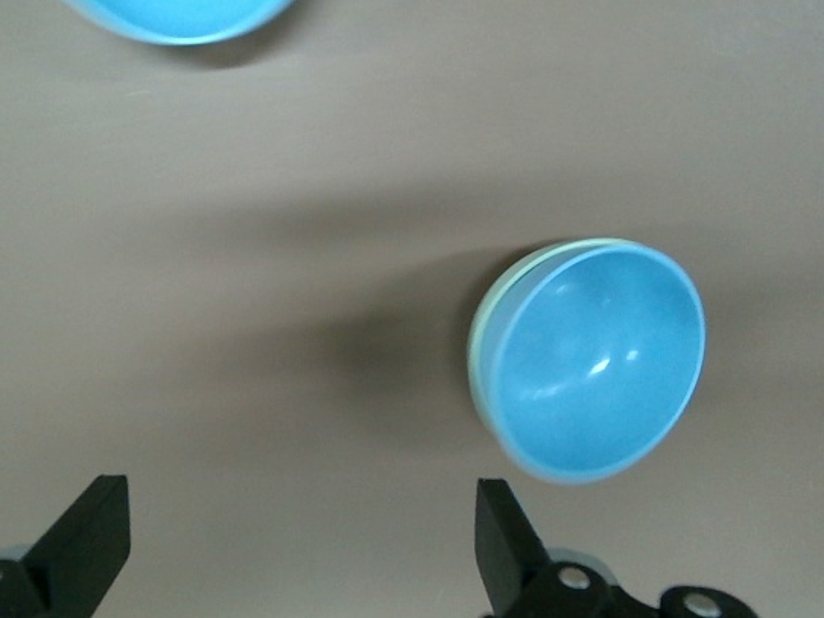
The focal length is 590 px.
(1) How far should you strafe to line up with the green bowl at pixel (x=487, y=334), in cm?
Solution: Right by 9.1cm
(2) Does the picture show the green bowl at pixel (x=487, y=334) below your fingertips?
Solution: No
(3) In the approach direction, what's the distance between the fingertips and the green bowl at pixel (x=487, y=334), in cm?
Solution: About 16.7cm
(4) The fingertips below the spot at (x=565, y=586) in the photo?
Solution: No
